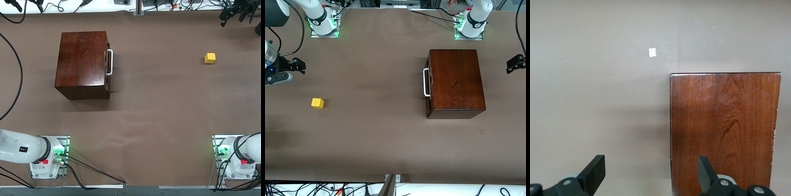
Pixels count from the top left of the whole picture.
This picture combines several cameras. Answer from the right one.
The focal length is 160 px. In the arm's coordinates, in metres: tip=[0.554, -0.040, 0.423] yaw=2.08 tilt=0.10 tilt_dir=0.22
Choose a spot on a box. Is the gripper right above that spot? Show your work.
Box: at (723, 130)
Spot straight below the gripper: (662, 95)
Gap right in the image ≈ 0.157 m
Gap up in the image ≈ -0.058 m
Image right, in the arm's axes = (cos(yaw), sin(yaw)) = (cos(2.08), sin(2.08)) = (-0.487, 0.873)
Image up, in the arm's axes = (-sin(yaw), cos(yaw)) = (-0.873, -0.487)
Move = gap right · image right + gap up · image up = 0.157 · (-0.487, 0.873) + (-0.058) · (-0.873, -0.487) = (-0.026, 0.165) m
Target = tip + move = (0.554, -0.040) + (-0.026, 0.165) = (0.528, 0.125) m
Distance to move = √((-0.026)² + 0.165²) = 0.167 m
Lined up (within 0.02 m)? 0.167 ≥ 0.02, so no
